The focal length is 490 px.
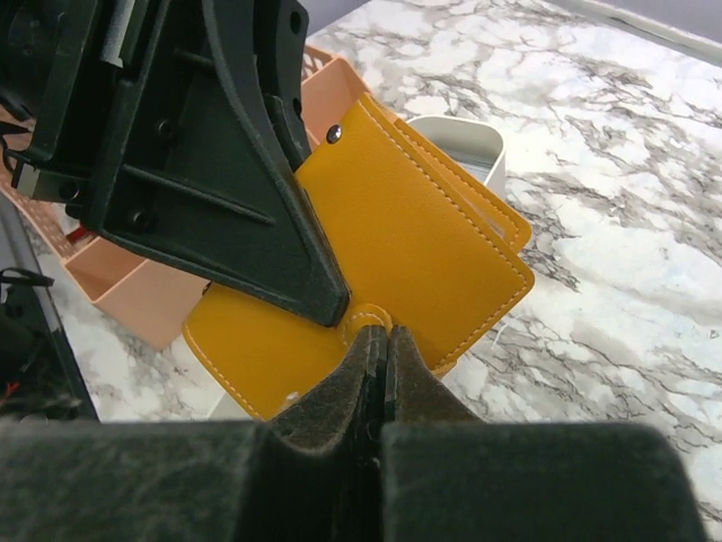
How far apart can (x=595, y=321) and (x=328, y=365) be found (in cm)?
29.1

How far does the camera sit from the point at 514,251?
0.490ft

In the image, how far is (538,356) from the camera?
0.369 metres

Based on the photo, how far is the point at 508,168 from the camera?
19.14 inches

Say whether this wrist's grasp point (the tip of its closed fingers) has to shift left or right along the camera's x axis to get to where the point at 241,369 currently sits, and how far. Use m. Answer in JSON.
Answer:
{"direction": "left", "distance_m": 0.048}

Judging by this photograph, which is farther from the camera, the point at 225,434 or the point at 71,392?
the point at 71,392

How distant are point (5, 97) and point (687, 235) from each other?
1.503ft

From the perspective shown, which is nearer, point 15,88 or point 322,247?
point 322,247

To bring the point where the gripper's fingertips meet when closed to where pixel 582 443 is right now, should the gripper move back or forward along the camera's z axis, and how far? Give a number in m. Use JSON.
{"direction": "back", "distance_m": 0.118}

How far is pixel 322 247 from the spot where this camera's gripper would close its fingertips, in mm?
34

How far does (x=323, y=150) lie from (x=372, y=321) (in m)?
0.055

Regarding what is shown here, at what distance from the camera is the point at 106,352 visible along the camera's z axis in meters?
0.480

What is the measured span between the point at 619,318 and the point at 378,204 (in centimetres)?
30.2

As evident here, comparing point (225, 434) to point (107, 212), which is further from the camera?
point (107, 212)

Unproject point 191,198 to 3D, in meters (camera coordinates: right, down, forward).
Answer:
(-0.055, -0.024, 0.164)

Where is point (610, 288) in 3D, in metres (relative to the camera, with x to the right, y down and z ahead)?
(0.206, 0.014, 0.385)

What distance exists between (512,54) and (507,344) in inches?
15.51

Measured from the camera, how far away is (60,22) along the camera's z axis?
0.163 metres

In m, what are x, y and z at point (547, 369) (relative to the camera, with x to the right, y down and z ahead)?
(0.143, 0.075, 0.361)

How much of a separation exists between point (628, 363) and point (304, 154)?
0.989 feet

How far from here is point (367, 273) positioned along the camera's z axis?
0.153 metres

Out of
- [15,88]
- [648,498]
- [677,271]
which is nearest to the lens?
[648,498]

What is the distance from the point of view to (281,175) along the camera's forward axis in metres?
0.152

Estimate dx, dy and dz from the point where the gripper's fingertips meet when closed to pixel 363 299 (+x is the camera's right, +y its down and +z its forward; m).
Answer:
(-0.008, -0.011, 0.005)

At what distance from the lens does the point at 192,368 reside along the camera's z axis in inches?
17.54

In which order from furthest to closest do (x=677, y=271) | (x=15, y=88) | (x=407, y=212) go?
(x=677, y=271), (x=15, y=88), (x=407, y=212)

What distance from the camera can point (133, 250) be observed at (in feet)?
0.520
